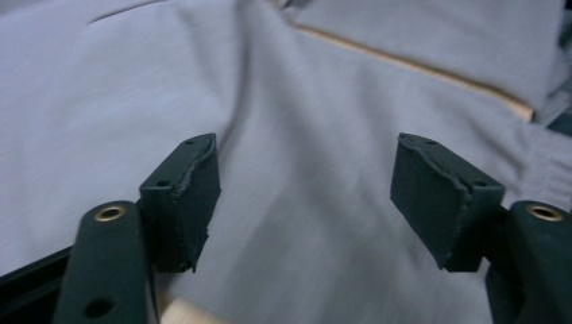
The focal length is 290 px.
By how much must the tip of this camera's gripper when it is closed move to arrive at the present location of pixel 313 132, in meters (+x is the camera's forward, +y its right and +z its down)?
(0.050, 0.005, -0.018)

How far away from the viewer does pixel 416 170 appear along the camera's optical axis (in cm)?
9.2

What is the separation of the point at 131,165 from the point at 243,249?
74mm

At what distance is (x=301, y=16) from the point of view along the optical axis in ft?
0.679

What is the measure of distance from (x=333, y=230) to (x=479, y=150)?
0.297 feet

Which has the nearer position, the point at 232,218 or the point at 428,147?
the point at 428,147

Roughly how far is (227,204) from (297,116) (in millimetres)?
63

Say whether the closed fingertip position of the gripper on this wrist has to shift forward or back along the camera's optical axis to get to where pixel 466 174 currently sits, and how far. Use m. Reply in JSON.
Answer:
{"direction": "back", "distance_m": 0.035}

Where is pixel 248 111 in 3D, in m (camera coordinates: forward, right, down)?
(0.171, -0.022, -0.030)

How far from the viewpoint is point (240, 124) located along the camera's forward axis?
0.167 meters

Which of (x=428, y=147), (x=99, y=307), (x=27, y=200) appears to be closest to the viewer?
(x=99, y=307)

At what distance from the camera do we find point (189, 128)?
0.538 ft

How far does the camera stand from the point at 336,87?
0.588 feet

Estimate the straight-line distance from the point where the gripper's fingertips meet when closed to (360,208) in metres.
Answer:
0.046

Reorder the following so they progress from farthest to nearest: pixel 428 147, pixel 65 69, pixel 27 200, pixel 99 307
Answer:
pixel 65 69 > pixel 27 200 > pixel 428 147 > pixel 99 307

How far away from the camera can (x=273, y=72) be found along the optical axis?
182mm

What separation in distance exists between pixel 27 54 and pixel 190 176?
18.7cm

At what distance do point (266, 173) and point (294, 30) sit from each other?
0.111 metres

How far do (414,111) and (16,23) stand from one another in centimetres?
26.6

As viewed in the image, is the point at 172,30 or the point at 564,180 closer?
the point at 564,180

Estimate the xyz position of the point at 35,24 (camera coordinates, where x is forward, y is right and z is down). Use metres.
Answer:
(0.198, -0.170, -0.093)

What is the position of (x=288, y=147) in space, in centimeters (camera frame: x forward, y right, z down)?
(15.9, 0.1, -0.8)

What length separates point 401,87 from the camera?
176 mm

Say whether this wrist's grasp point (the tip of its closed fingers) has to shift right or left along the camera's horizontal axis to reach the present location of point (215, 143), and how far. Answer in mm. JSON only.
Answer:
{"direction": "left", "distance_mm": 34}

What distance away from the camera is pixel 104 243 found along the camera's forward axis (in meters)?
0.062

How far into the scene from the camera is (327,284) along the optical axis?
0.127 metres

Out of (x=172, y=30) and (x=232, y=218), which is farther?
(x=172, y=30)
